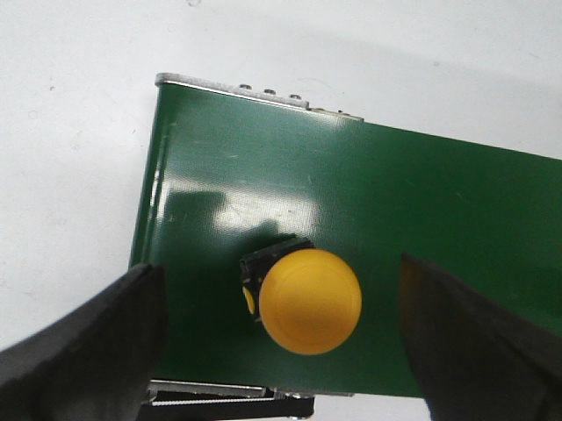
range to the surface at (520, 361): 7.0 centimeters
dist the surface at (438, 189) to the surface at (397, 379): 10.8 centimeters
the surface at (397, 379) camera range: 24.0 centimeters
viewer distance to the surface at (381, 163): 24.0 centimeters
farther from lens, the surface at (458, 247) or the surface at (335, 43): the surface at (335, 43)
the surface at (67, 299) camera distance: 27.4 centimeters
